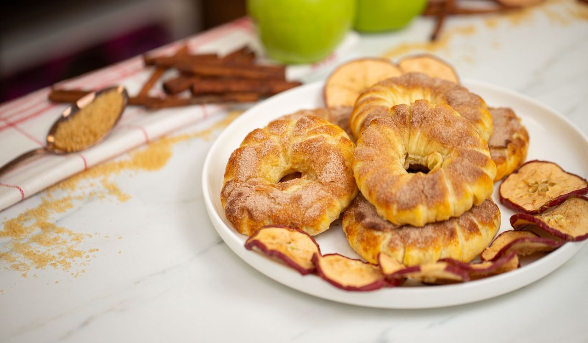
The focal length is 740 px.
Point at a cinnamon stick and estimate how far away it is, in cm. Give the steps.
Position in the image: (240, 86)
Edges: (192, 86), (299, 85)
Apparent size = √((299 − 192)² + (86 − 85)²) = 107 px
Physical size ≈ 8.7 cm
Depth = focal length × physical size / apparent size = 740 × 8.7 / 107 = 60.2 cm
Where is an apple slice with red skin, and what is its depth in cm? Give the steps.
Position in the image: (518, 244)
Edges: (480, 254), (564, 241)
Apparent size = √((564 − 480)² + (254 − 241)²) = 85 px
Physical size ≈ 4.8 cm
Depth = focal length × physical size / apparent size = 740 × 4.8 / 85 = 41.8 cm
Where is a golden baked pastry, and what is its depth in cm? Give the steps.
Position in the image: (422, 238)
Edges: (345, 234), (495, 233)
Apparent size = √((495 − 345)² + (234 − 233)²) = 150 px
Physical size ≈ 8.6 cm
Depth = focal length × physical size / apparent size = 740 × 8.6 / 150 = 42.4 cm
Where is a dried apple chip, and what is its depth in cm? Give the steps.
Position in the image: (356, 80)
Edges: (325, 96), (392, 62)
Apparent size = √((392 − 325)² + (96 − 62)²) = 75 px
Physical size ≈ 5.7 cm
Depth = focal length × physical size / apparent size = 740 × 5.7 / 75 = 56.2 cm
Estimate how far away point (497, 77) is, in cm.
63.0
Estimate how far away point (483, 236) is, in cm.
42.8
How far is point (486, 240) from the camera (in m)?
0.430
